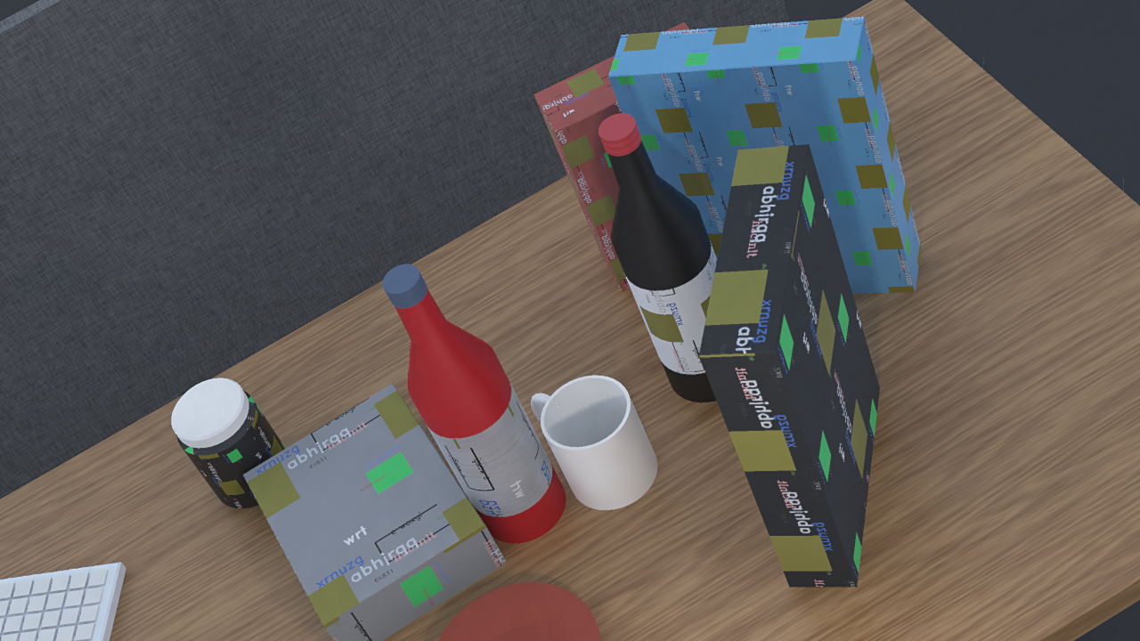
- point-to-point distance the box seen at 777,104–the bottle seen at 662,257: 0.5 feet.
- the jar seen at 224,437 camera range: 5.6 feet.
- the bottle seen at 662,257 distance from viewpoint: 5.1 feet.
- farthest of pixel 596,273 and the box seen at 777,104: Pixel 596,273.
